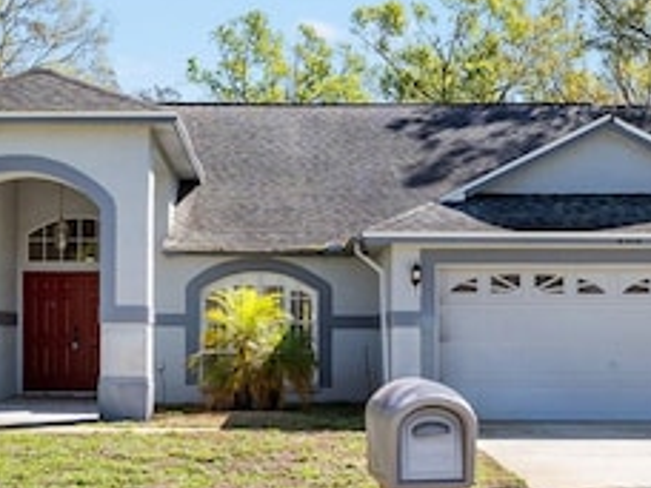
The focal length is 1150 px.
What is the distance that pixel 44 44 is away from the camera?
3946 cm

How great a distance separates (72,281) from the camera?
19.7 meters

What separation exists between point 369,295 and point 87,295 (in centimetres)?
491

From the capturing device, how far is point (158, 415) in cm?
1674

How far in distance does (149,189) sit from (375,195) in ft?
17.5

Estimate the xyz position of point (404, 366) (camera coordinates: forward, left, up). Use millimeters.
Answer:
(16331, -1089, -1737)

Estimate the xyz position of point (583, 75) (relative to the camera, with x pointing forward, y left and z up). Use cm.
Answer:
(4114, -899, 588)

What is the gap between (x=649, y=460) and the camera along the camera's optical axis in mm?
12557

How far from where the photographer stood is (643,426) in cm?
1596

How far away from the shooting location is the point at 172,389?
18468mm

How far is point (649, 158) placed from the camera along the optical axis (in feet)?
61.6

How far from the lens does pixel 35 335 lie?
19706mm

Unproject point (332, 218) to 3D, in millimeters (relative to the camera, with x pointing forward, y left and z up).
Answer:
(19428, -99, 425)

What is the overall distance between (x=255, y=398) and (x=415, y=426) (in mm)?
13971

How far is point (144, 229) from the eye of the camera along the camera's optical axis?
15829 millimetres

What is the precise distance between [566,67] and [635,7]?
33.6 ft
